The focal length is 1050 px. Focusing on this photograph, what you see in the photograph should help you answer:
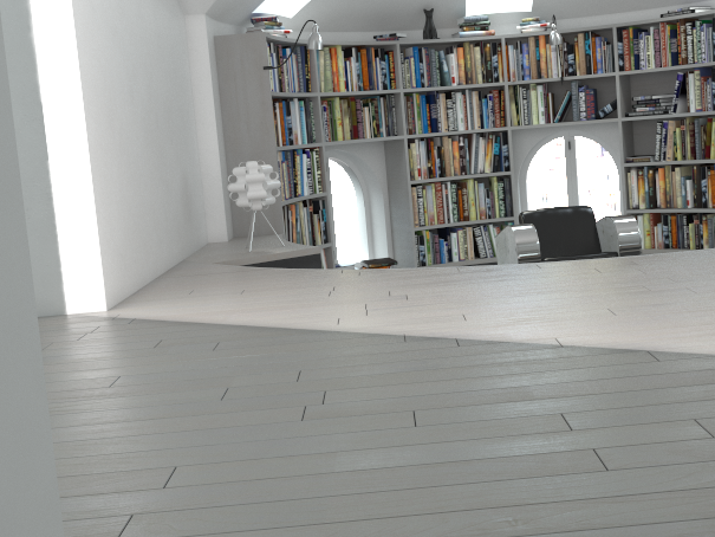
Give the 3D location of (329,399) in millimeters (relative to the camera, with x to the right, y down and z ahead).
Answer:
(-69, 321, 2596)

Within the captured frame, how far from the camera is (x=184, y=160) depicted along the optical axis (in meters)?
6.37

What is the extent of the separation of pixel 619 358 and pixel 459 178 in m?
6.20

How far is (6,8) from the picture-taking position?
4226mm

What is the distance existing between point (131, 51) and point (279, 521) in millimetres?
3834

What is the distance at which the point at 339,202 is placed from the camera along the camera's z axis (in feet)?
97.5

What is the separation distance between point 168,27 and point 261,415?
418cm

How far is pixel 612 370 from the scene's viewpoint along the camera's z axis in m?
2.61

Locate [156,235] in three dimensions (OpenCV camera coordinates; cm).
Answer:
(-102, -17, 542)

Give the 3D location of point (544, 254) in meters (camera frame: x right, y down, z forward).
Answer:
(1.26, -0.09, 7.02)

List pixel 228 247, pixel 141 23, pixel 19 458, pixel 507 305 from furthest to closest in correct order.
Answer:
pixel 228 247, pixel 141 23, pixel 507 305, pixel 19 458

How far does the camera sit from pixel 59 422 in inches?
103

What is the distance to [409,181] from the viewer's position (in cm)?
868

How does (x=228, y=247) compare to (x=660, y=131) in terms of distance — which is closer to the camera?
(x=228, y=247)

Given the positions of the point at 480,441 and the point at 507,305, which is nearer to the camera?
the point at 480,441

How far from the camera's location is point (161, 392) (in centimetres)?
284

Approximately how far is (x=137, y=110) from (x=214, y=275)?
2.93 ft

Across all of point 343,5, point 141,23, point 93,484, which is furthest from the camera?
point 343,5

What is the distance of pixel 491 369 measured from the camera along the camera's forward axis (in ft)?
9.00

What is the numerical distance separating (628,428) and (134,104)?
363cm

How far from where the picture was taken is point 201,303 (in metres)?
4.35

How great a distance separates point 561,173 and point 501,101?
24.9 metres

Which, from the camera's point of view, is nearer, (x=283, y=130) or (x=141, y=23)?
(x=141, y=23)
